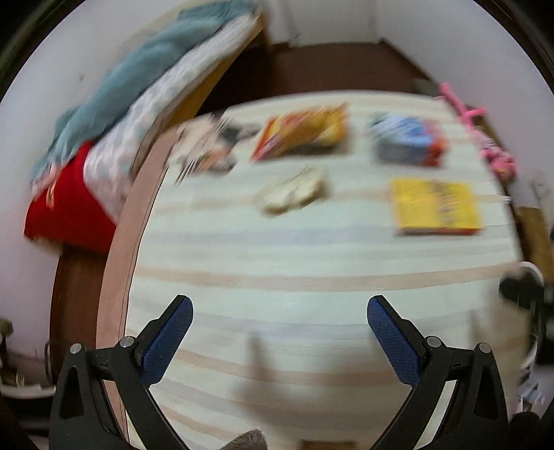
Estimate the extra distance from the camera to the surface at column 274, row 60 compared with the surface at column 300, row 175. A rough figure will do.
The surface at column 274, row 60 is farther by 1162 millimeters.
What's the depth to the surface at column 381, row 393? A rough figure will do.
That's 119 millimeters.
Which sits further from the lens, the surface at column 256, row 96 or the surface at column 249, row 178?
The surface at column 256, row 96 lies farther out.
